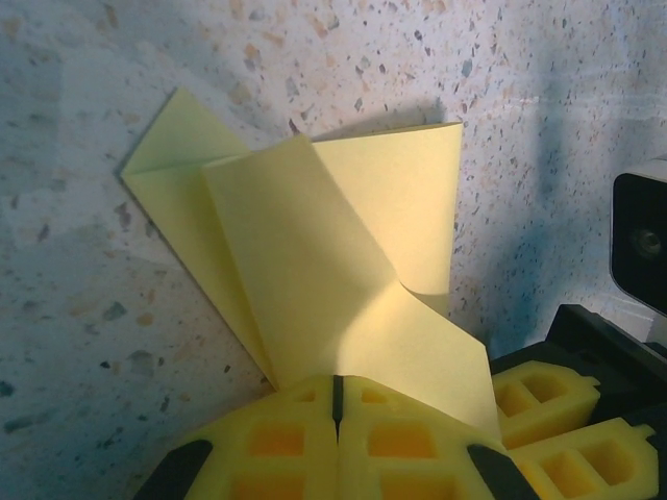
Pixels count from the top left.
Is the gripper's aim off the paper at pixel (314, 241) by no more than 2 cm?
No.

